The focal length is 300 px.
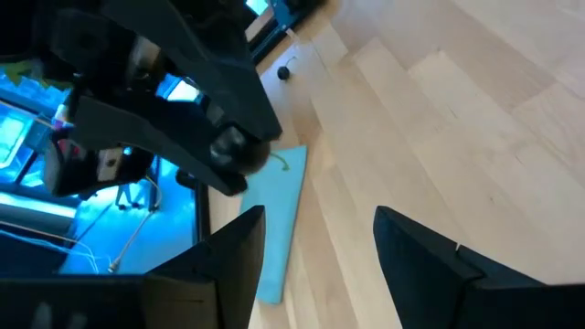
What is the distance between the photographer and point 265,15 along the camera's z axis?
2.392 ft

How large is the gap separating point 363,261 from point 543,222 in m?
0.174

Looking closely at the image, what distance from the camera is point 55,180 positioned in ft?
0.512

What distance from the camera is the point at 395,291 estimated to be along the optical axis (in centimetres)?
8.7

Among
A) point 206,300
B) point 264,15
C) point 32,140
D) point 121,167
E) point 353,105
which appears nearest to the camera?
point 206,300

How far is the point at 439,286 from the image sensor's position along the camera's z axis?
0.217 ft

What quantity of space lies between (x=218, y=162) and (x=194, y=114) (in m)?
0.054

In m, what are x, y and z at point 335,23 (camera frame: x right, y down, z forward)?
(0.073, -0.265, 0.541)

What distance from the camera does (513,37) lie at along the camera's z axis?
32.0 centimetres

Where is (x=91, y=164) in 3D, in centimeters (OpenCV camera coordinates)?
(-11.2, -0.2, 16.2)

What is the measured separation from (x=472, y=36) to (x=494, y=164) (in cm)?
16.8

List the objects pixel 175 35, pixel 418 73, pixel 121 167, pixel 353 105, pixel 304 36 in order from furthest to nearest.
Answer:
pixel 304 36 > pixel 353 105 > pixel 418 73 > pixel 121 167 > pixel 175 35

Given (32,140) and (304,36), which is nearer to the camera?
(304,36)

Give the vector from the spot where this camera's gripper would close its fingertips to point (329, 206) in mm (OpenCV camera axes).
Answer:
(37, 34, 294)

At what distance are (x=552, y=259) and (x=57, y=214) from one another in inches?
190.00

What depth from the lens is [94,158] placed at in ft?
0.532

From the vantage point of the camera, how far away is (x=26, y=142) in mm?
3251

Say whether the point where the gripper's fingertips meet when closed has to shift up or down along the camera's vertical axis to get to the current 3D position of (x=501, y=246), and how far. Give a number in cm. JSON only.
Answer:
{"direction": "down", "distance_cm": 5.1}

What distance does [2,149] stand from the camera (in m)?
3.248

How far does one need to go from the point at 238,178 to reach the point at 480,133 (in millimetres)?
285

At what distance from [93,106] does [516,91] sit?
0.361 meters

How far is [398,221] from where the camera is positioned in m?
0.090

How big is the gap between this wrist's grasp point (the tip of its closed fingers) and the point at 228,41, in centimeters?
8.7

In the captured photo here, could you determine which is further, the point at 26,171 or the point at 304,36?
the point at 26,171

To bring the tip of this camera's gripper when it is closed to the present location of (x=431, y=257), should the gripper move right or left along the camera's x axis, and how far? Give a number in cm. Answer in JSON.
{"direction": "right", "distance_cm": 2.2}

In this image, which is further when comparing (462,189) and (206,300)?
(462,189)

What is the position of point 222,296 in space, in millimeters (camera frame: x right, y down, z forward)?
(-15, 27, 61)
